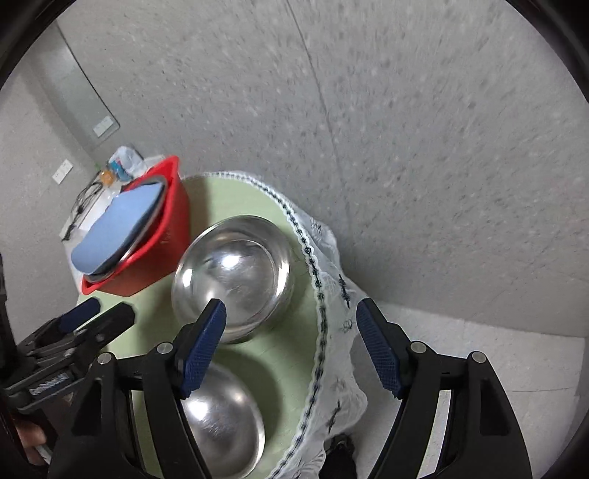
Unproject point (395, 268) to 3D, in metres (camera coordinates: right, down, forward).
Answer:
(0.338, 0.076, 0.667)

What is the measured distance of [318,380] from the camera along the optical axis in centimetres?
15.6

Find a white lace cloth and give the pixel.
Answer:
[331,331]

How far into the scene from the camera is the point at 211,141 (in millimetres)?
518

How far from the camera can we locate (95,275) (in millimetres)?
201

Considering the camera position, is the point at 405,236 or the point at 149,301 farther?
the point at 405,236

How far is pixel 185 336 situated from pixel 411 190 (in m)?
0.449

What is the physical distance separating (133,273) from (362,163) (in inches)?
16.65

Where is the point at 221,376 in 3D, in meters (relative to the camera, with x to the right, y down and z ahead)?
(-0.053, 0.102, 0.148)

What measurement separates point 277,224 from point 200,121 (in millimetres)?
405

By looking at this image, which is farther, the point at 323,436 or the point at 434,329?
the point at 434,329

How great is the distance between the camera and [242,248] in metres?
0.205

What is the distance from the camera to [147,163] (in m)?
0.724

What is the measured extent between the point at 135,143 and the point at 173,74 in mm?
460

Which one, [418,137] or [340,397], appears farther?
[418,137]

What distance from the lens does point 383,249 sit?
0.612 meters

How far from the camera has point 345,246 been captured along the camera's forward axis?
696mm

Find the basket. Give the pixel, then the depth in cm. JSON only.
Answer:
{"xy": [169, 228], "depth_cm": 22.3}

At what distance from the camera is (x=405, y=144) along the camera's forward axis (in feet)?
1.040
